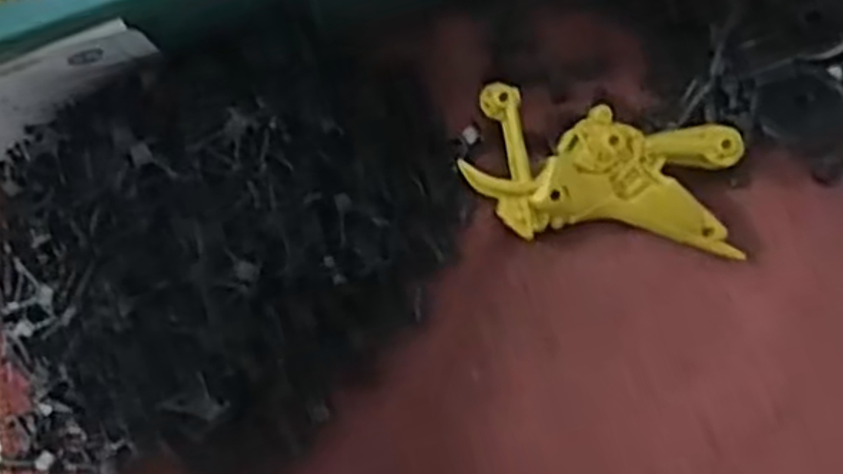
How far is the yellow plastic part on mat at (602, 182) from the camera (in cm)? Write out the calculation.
Edges: (459, 169), (717, 219)
Physical size ~ 9.9 cm
Size in the image = sqrt((717 - 459)**2 + (219 - 169)**2) = 263 px
Focal length ~ 880 px
Distance from the camera = focal length * physical size / size in the image = 880 * 9.9 / 263 = 33.1 cm
